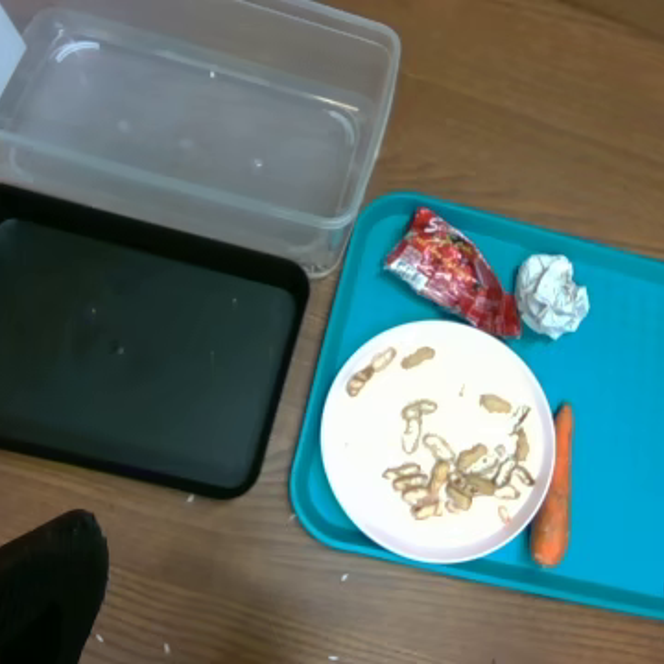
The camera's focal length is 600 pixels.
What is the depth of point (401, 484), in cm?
46.1
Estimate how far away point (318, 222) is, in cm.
41.3
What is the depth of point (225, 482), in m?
0.448
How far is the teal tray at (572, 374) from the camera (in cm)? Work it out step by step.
Real size ~ 30.5 cm
Edge pixels: (521, 591), (603, 248)
Size in the image = sqrt((603 - 521)**2 + (591 - 248)**2) = 353 px
Distance = focal length * real size / size in the image = 600 * 30.5 / 353 = 51.8 cm
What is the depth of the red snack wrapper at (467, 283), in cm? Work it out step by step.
Real size ~ 11.8 cm
Edge pixels: (404, 237), (519, 321)
Size in the image = sqrt((519 - 404)**2 + (321 - 237)**2) = 142 px
Distance = focal length * real size / size in the image = 600 * 11.8 / 142 = 49.9 cm
